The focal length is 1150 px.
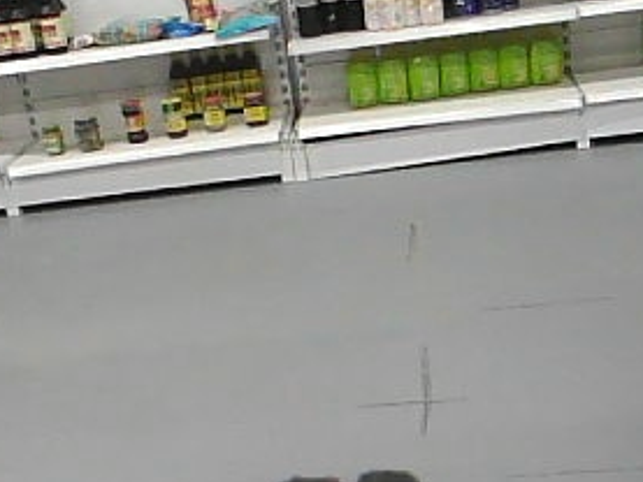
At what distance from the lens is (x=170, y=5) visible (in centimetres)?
391.0

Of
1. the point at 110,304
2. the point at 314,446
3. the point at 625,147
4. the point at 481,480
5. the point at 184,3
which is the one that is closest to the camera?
the point at 481,480

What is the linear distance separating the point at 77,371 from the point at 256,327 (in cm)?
40.8

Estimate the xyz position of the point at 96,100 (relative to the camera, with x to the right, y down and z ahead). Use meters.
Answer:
(-0.779, -0.485, 3.997)

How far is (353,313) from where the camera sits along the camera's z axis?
2.615m

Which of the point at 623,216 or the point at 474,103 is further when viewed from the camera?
the point at 474,103

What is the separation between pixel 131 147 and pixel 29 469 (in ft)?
5.883

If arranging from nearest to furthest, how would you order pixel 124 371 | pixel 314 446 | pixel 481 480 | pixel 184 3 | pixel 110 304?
pixel 481 480 → pixel 314 446 → pixel 124 371 → pixel 110 304 → pixel 184 3

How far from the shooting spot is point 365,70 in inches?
146.76

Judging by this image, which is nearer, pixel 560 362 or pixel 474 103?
pixel 560 362

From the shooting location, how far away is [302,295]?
9.062 ft

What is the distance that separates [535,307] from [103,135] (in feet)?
6.428

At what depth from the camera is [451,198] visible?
3296mm

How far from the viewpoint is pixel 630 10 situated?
11.471ft

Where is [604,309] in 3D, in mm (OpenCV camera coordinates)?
(606, 148, 2452)

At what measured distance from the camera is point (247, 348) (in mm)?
2521

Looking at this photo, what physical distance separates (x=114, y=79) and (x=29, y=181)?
49.1 cm

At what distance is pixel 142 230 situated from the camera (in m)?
3.423

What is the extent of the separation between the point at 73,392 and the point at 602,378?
109.2cm

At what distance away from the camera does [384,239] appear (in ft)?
9.989

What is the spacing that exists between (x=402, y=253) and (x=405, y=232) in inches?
6.16

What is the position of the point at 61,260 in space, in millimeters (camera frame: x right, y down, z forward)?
(-735, 57, 3256)

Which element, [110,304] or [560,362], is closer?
[560,362]
